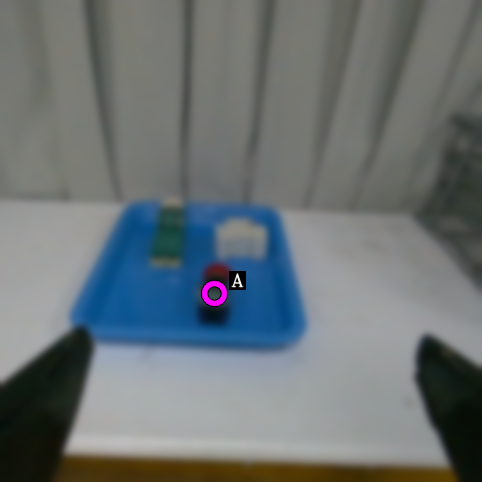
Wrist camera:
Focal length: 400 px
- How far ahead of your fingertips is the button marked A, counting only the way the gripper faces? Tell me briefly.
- The button marked A is 12.1in ahead.
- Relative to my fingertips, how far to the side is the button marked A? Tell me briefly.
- Estimate: 0.2in to the left.
